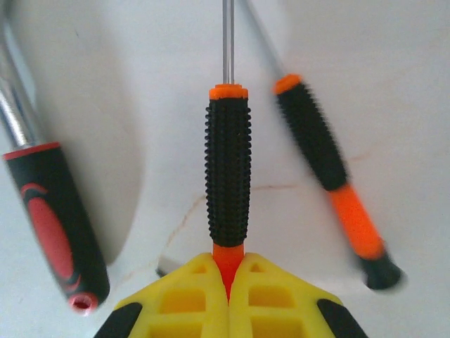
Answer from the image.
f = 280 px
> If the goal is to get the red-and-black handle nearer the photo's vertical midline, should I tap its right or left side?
left
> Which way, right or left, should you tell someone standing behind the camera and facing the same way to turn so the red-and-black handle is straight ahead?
left
